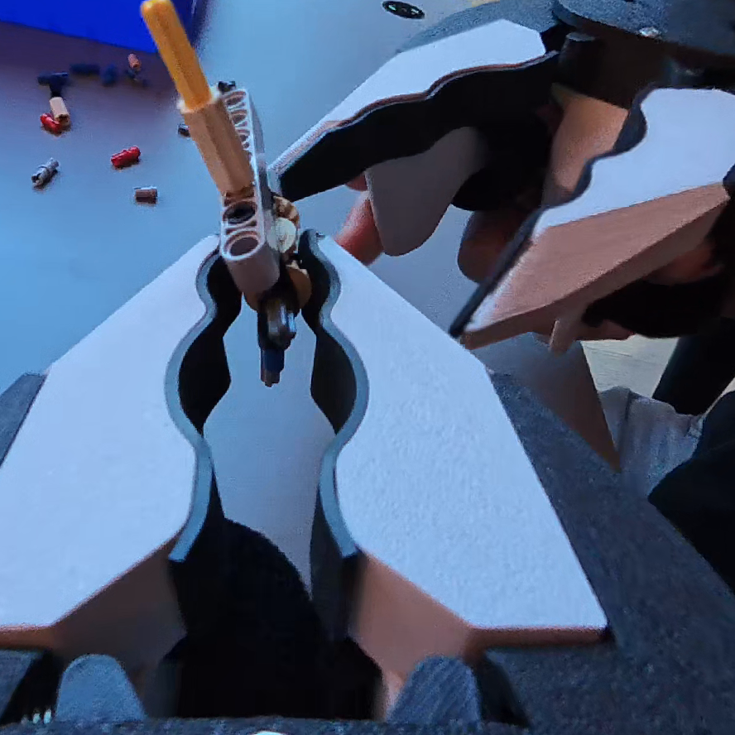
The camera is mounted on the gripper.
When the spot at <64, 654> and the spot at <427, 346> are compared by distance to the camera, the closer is the spot at <64, 654>.
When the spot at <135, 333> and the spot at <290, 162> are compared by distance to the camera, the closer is the spot at <135, 333>.
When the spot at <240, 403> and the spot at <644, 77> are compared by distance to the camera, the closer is the spot at <644, 77>.
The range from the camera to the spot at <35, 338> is 215 mm.
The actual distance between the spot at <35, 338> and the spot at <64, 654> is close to 180 mm.
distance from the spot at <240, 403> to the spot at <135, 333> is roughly 127 mm
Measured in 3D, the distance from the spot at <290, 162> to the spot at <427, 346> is 66 mm.
